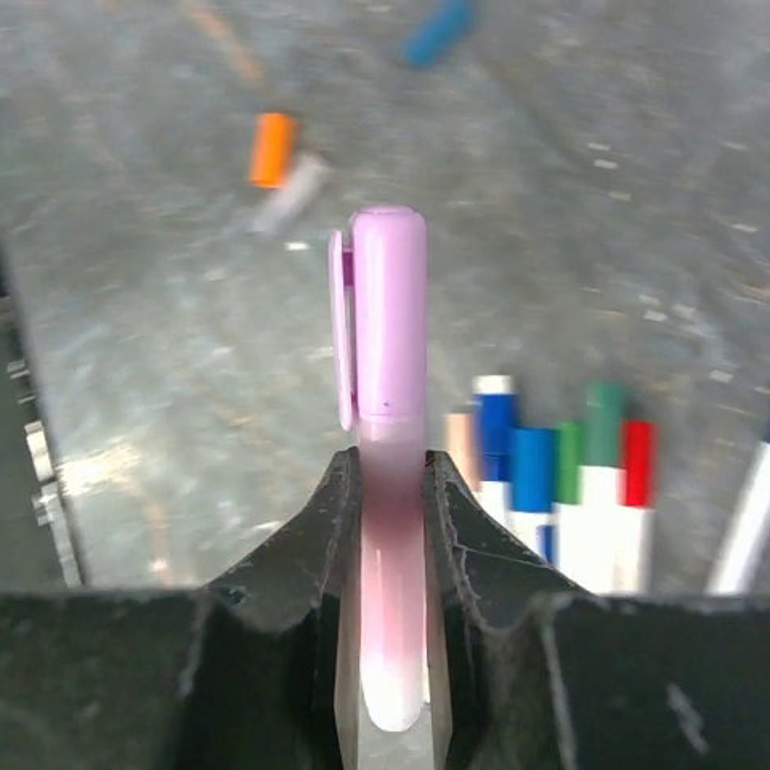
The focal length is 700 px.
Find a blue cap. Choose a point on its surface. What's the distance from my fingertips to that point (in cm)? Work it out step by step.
Where the fingertips would meet: pixel (396, 465), depth ≈ 15.0 cm
Blue cap: pixel (533, 440), depth ≈ 25.4 cm
Forward = object depth - fingertip depth = 25.4 - 15.0 = 10.4 cm
Right of the fingertips ≈ 4.9 cm
Down from the fingertips ≈ 0.3 cm
Total distance = √(forward² + right² + down²) = √(10.4² + 4.9² + 0.3²) = 11.5 cm
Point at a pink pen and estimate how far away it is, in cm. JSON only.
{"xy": [376, 265], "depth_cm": 12.8}
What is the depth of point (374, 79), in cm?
29.4
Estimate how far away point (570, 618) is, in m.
0.035
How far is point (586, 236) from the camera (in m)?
0.263
